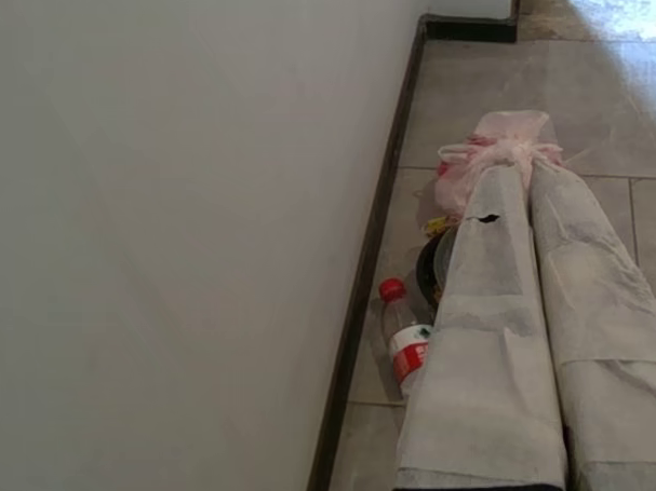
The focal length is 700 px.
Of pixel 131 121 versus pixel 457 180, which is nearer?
pixel 131 121

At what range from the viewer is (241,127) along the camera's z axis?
551 millimetres

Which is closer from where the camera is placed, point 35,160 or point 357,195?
point 35,160

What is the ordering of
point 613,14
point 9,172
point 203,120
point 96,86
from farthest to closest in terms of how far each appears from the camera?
point 613,14 > point 203,120 > point 96,86 > point 9,172

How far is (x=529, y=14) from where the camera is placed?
1356 millimetres

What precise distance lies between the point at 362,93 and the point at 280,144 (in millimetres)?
309

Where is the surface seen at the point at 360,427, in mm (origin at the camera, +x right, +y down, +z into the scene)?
(41, 213, 840)

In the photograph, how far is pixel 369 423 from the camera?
2.760 feet

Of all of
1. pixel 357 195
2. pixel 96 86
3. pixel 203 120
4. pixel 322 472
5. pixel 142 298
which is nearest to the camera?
pixel 96 86

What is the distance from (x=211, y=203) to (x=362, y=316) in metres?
0.457

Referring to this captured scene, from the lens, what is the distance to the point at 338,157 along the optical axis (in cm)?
82.0

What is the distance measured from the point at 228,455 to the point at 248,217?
18.1 centimetres

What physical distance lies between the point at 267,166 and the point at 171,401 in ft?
0.710

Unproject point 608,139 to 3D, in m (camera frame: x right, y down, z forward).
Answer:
(0.454, -0.171, 1.083)

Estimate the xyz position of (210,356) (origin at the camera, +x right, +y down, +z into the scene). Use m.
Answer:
(-0.079, 0.078, 0.521)

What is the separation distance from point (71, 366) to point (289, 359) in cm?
33.2

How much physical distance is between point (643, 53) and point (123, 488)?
115.9 cm

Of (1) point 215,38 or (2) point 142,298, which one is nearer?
(2) point 142,298

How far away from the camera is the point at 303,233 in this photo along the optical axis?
0.704 metres

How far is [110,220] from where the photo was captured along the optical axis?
1.296 ft

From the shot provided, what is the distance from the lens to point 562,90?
3.887 ft

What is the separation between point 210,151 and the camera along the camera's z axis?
501 mm

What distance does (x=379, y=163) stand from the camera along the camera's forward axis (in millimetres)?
1036
